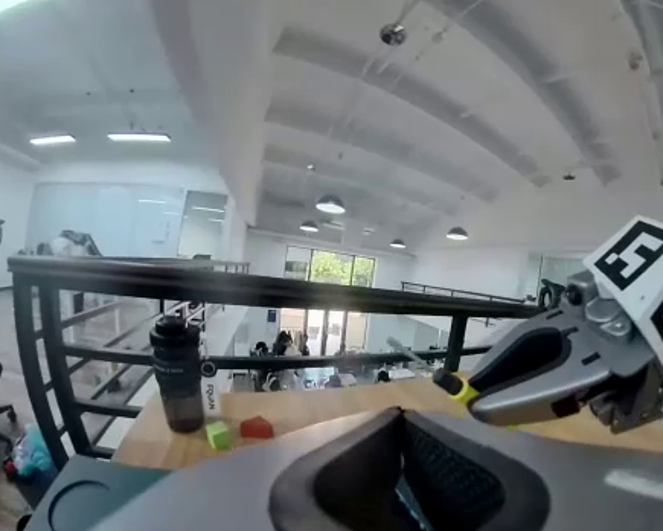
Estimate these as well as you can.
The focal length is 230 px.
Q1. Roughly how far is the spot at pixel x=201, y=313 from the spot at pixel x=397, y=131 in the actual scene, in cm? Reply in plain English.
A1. Estimated: 431 centimetres.

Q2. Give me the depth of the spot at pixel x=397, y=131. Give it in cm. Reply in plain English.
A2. I'd estimate 393 centimetres.

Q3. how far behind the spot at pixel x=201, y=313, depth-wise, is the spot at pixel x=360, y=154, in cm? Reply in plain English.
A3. Around 180 centimetres deeper.

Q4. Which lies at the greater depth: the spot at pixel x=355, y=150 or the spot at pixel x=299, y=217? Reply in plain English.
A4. The spot at pixel x=299, y=217 is deeper.

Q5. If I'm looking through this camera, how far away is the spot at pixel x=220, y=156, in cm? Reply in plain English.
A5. About 261 centimetres.

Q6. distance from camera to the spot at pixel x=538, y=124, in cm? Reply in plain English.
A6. Estimated at 239 centimetres.

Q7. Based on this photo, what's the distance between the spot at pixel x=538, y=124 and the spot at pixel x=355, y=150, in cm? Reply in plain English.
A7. About 338 centimetres apart.

